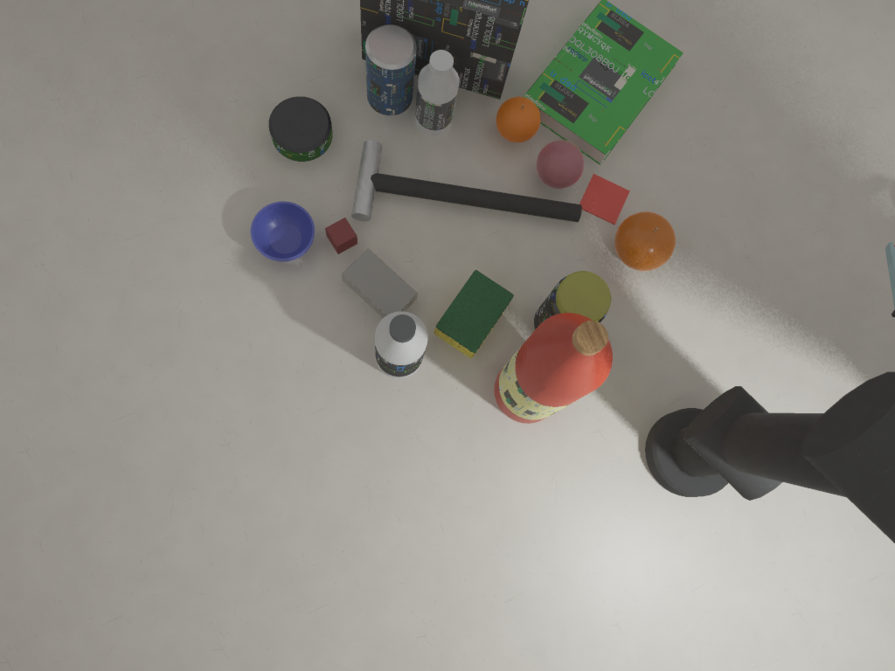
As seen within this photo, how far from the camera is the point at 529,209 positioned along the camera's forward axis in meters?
1.020

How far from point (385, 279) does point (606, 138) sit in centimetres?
37.8

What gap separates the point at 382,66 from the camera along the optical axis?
942mm

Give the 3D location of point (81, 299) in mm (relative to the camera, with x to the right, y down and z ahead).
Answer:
(-475, -47, 956)

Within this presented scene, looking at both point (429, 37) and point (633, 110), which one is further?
point (633, 110)

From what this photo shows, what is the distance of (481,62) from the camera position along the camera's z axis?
100.7 centimetres

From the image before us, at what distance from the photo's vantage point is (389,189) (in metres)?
1.010

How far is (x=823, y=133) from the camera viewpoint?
3.666 ft

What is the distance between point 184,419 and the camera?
3.057ft

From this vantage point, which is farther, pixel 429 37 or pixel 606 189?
pixel 606 189

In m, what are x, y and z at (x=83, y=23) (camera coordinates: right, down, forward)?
(-0.519, -0.445, 1.048)

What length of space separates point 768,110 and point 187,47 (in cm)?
86.6

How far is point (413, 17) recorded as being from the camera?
95.6cm

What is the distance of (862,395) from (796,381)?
1.723 feet

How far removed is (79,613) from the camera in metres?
0.868

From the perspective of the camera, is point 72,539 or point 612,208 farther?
point 612,208

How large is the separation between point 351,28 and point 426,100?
0.213 meters

